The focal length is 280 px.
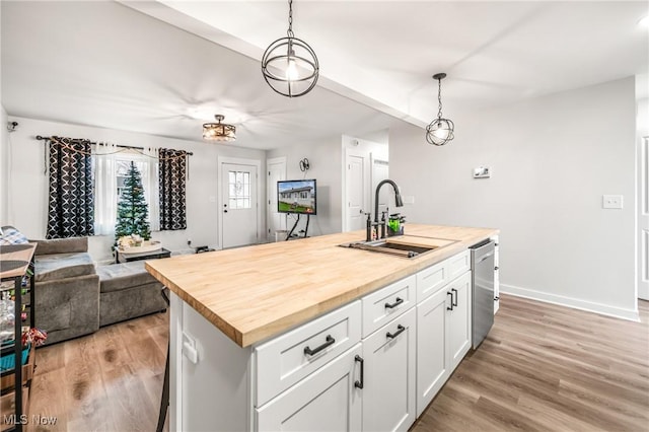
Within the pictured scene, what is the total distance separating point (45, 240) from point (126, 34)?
298 centimetres

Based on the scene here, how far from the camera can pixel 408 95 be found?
3.30m

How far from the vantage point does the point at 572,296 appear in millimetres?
3135

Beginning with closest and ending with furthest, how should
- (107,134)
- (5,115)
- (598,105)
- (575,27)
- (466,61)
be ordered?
(575,27)
(466,61)
(598,105)
(5,115)
(107,134)

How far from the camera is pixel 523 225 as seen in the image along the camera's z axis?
3412mm

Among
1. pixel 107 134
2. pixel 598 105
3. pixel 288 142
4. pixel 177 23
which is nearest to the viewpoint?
pixel 177 23

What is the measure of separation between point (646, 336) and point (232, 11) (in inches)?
163

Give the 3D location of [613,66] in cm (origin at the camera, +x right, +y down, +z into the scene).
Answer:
(260, -135, 256)

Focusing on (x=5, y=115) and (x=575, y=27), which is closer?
(x=575, y=27)

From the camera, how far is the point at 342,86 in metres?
2.52

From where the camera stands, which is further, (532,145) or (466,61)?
(532,145)

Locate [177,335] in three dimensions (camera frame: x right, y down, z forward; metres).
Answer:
(-0.60, 0.49, 1.16)

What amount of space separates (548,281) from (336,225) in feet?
10.9

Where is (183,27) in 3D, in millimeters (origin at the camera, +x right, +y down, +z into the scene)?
(-844, -1123, 1691)

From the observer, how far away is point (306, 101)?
3521mm

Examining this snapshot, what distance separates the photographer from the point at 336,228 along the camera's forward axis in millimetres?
5566

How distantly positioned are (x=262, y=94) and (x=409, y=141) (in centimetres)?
233

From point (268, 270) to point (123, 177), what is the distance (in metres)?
5.04

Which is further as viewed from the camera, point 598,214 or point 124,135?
point 124,135

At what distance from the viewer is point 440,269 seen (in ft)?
5.33

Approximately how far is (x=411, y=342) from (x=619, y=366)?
1883 millimetres

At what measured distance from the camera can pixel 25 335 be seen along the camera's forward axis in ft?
5.63

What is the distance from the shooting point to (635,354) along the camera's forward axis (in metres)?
2.18
